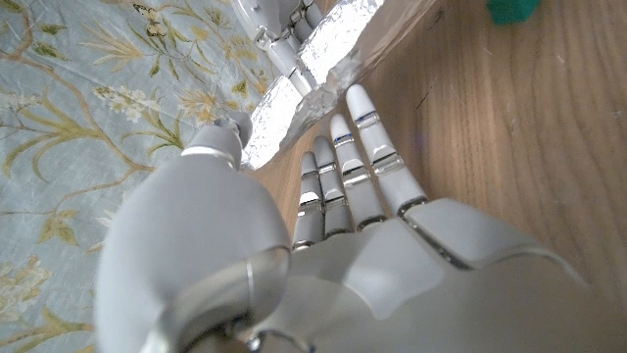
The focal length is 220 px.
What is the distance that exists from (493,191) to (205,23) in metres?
0.747

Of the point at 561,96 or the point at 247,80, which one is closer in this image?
the point at 561,96

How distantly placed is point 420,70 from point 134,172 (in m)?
0.515

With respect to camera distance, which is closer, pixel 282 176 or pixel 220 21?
pixel 282 176

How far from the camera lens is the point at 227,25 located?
0.651 metres

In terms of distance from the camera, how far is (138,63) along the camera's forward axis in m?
0.485

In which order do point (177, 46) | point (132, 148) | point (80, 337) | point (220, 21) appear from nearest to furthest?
point (80, 337)
point (132, 148)
point (177, 46)
point (220, 21)

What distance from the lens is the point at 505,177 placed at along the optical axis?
0.176m

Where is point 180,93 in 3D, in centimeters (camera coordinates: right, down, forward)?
(-30.8, -19.5, 52.3)

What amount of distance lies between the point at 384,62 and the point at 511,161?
0.234m

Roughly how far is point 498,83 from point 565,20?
55mm

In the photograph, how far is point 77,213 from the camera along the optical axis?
0.356 metres

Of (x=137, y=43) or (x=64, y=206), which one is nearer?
(x=64, y=206)

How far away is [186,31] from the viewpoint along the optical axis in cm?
57.7

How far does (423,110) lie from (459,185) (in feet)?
0.325

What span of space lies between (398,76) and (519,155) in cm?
18.3

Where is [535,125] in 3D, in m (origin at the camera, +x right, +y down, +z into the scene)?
(0.178, -0.041, 0.171)

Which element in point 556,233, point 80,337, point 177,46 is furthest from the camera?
point 177,46

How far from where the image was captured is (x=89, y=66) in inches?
16.73

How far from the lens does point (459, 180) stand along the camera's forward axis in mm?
202

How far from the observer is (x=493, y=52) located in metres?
0.215

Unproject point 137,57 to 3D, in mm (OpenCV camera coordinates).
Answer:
(-383, -256, 487)

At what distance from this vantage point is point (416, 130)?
0.256 meters
